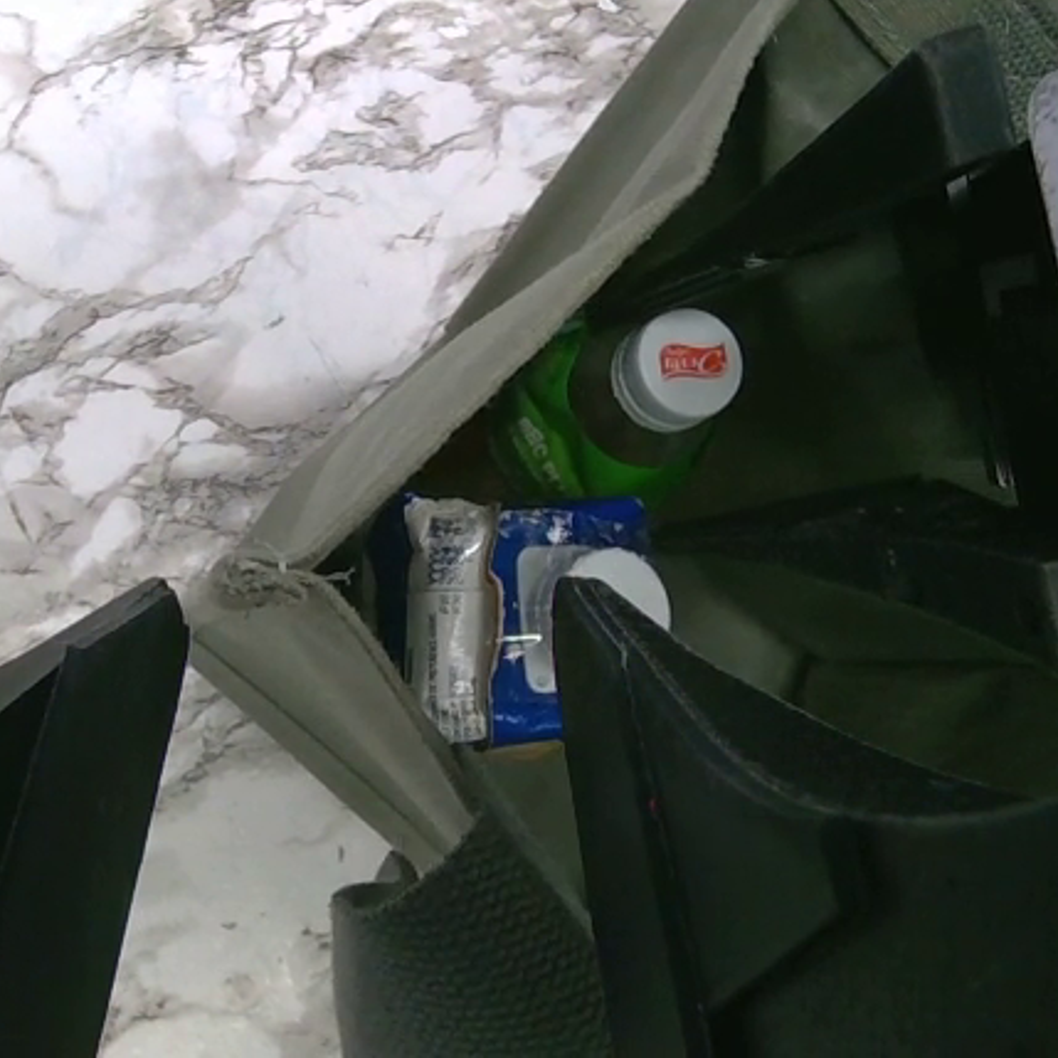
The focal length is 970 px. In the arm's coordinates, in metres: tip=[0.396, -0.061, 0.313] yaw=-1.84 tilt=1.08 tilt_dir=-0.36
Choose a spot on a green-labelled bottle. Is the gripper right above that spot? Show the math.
Green-labelled bottle: pixel (610, 410)
Where the gripper would land: (283, 646)
Error right in the image ≈ 0.079 m
Error up in the image ≈ 0.058 m
Image right, in the arm's axes = (cos(yaw), sin(yaw)) = (cos(-1.84), sin(-1.84)) = (-0.266, -0.964)
Image up, in the arm's axes = (-sin(yaw), cos(yaw)) = (0.964, -0.266)
Move = error right · image right + error up · image up = 0.079 · (-0.266, -0.964) + 0.058 · (0.964, -0.266) = (0.035, -0.092) m
Target = tip + move = (0.396, -0.061) + (0.035, -0.092) = (0.431, -0.153) m
Distance to move = √(0.035² + (-0.092)²) = 0.098 m
Lined up (within 0.02 m)? 0.098 ≥ 0.02, so no
